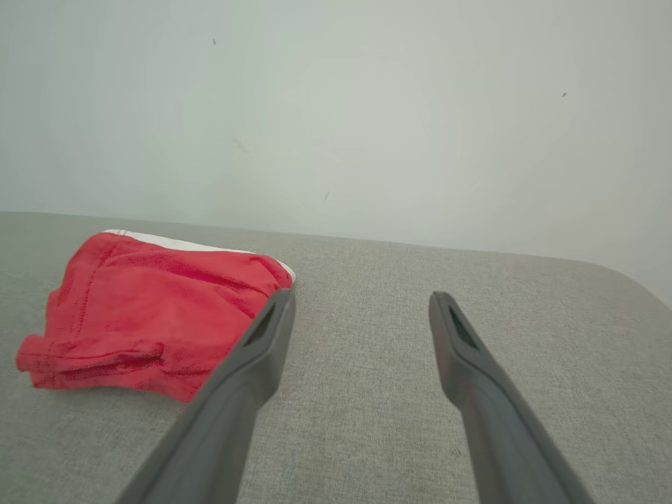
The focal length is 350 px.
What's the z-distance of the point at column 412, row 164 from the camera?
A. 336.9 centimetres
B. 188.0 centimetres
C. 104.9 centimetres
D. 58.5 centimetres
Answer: D. 58.5 centimetres
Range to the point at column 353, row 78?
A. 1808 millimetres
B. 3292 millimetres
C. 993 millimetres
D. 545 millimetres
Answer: D. 545 millimetres
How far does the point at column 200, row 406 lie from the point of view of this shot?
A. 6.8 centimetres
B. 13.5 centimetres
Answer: A. 6.8 centimetres
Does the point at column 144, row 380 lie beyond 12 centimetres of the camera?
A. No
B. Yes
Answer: B. Yes
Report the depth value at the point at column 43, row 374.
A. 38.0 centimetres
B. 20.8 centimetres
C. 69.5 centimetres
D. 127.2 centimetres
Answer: B. 20.8 centimetres
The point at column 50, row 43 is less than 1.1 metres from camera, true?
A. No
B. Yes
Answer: B. Yes
